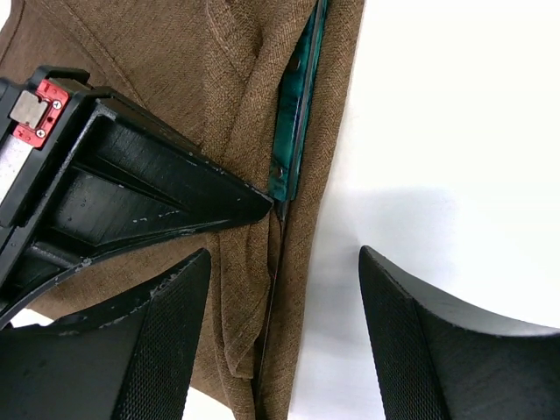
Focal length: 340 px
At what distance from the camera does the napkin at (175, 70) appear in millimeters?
185

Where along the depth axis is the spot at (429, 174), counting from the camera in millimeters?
136

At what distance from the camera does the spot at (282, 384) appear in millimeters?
174

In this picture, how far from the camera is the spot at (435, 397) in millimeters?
72

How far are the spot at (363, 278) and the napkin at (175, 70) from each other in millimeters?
144

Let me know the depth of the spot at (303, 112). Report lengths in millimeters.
151

